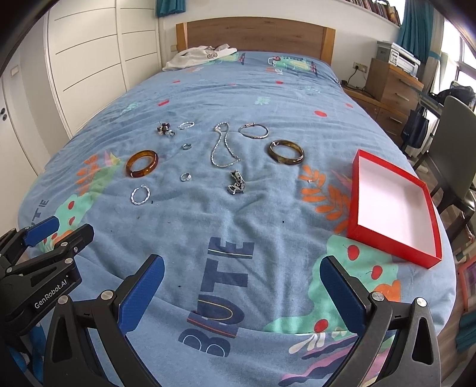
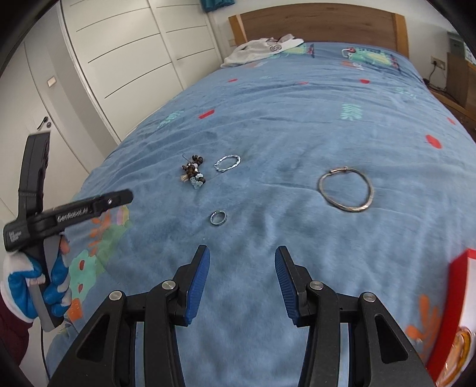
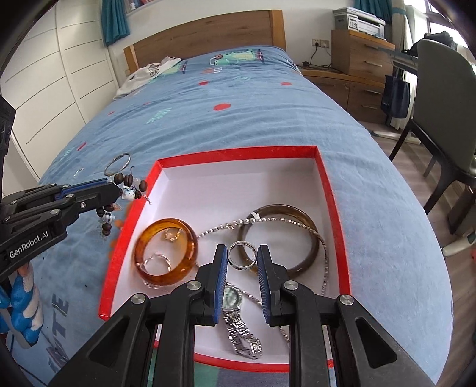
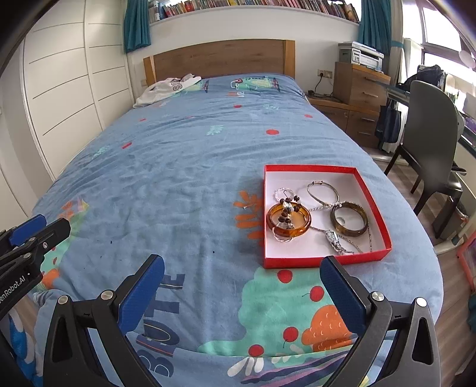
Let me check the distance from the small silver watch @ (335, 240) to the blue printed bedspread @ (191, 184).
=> 11.9 inches
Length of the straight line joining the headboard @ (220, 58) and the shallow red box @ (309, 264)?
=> 75.2 inches
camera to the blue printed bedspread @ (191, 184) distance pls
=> 15.1 inches
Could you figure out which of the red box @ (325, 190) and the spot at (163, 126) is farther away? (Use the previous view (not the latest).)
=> the spot at (163, 126)
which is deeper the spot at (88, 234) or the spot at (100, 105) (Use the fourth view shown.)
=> the spot at (100, 105)
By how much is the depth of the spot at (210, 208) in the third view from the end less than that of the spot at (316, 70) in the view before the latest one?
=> 34.3 inches
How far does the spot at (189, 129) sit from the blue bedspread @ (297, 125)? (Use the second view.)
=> 9.6 inches
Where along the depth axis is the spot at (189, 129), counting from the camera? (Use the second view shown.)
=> 15.5 inches
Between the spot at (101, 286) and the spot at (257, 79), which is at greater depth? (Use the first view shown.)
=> the spot at (257, 79)
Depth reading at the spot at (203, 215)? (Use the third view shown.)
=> 7.9 inches
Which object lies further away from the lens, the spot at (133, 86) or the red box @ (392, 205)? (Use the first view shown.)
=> the spot at (133, 86)
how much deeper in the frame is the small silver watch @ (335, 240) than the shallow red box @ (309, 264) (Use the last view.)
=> 1.4 inches
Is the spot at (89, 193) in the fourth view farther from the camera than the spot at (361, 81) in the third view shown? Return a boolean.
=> false
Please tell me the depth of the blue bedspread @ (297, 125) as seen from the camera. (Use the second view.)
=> 11.8 inches
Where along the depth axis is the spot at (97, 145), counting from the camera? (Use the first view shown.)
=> 16.0 inches
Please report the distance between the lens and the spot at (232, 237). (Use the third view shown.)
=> 7.1 inches
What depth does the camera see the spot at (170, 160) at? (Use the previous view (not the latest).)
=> 8.7 inches
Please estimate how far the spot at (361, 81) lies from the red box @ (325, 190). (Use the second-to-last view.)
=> 62.8 inches
